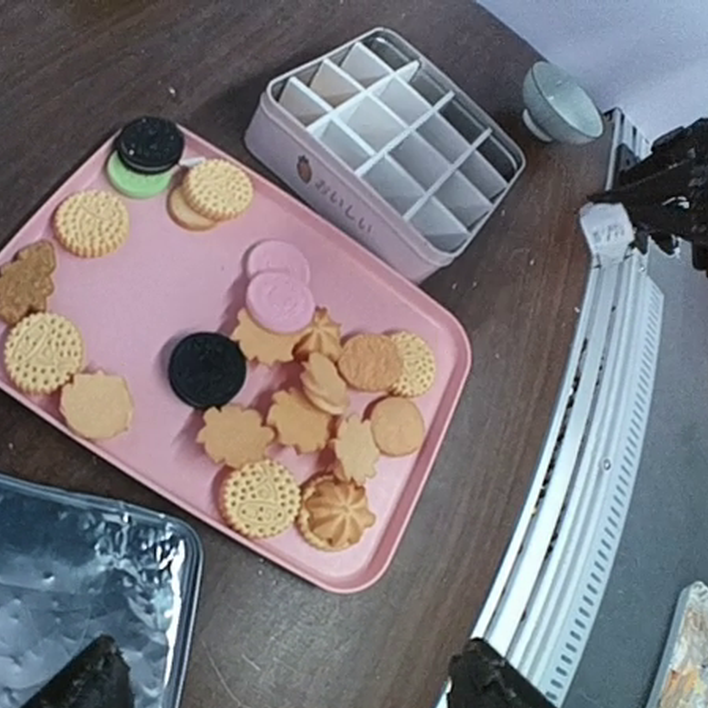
Q1. From the camera's view, is it false that the round tan cookie seen at (44, 350) is to the left of the gripper? Format: JSON
A1. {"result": "no"}

Q2. Measuring the gap starting at the gripper and ending at the round tan cookie seen at (44, 350), which direction would the ruler point, from the camera's view, left or right? Format: JSON
A2. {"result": "left"}

